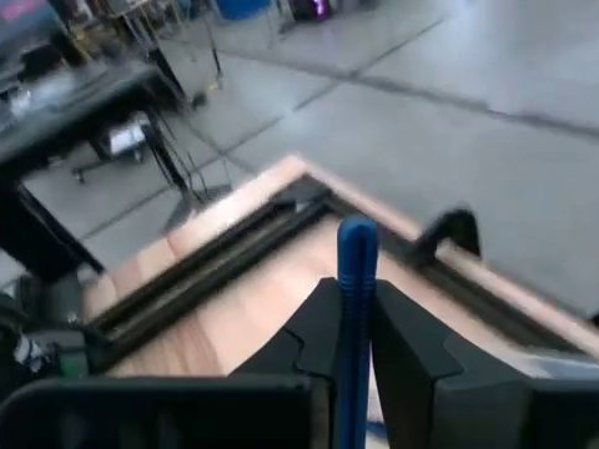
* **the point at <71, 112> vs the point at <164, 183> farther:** point at <164, 183>
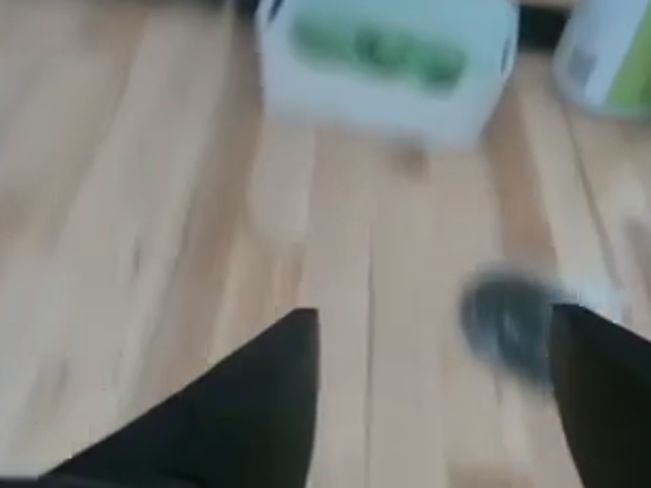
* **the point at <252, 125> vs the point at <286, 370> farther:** point at <252, 125>
